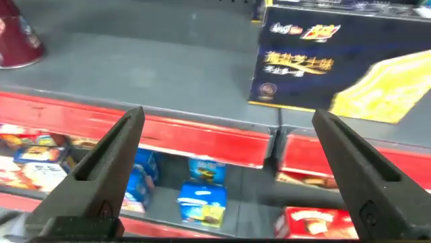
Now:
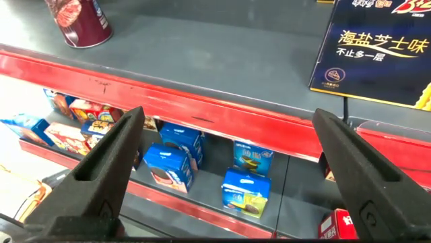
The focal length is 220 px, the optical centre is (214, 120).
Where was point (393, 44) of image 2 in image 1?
[308, 63]
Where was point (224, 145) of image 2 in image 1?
[179, 159]
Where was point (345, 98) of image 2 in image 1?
[279, 109]
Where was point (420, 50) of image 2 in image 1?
[328, 68]
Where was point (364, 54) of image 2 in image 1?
[288, 71]
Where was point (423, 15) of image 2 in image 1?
[325, 40]
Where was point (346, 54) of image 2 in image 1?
[274, 71]
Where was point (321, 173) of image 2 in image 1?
[272, 176]
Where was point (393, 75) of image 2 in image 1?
[313, 88]
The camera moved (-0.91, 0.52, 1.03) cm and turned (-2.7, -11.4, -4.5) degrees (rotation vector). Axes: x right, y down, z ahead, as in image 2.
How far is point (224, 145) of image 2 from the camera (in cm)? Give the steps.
Same point in image 1: (179, 159)
Lens distortion: small
Corrected for the turn = (179, 159) rotated by (2.7, 11.4, 4.5) degrees = (221, 147)
Disparity in x = 221 - 224 = -3 px, too small to triangulate
Estimated depth ≈ 67.0 cm
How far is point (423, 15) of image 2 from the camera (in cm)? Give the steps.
Same point in image 1: (325, 40)
Lens distortion: small
Corrected for the turn = (325, 40) rotated by (2.7, 11.4, 4.5) degrees = (398, 28)
Disparity in x = 398 - 423 = -25 px
Pixels from centre = 398 - 214 = 184 px
Depth = (focal length * move right - pixels from centre * move ahead) / disparity = (220 * (-0.91) - 184 * 1.03) / (-25) = (-200.2 - 189.52) / (-25) = -389.72 / (-25) = 15.6 cm
